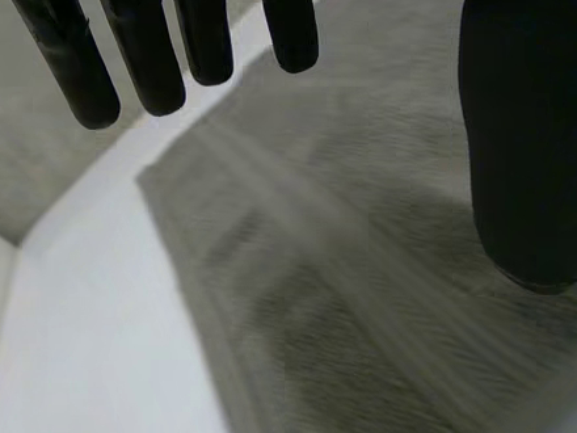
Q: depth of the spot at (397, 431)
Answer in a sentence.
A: From the look of it, the spot at (397, 431) is 16.9 centimeters from the camera.
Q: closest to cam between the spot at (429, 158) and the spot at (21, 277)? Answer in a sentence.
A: Comparing the spot at (429, 158) and the spot at (21, 277), the smaller distance from the camera belongs to the spot at (429, 158).
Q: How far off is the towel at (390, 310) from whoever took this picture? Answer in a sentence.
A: The camera sees the towel at (390, 310) at a depth of 20.3 centimeters.
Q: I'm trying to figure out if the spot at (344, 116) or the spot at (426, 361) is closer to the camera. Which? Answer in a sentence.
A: Of the spot at (344, 116) and the spot at (426, 361), the one in front from the camera's view is the spot at (426, 361).
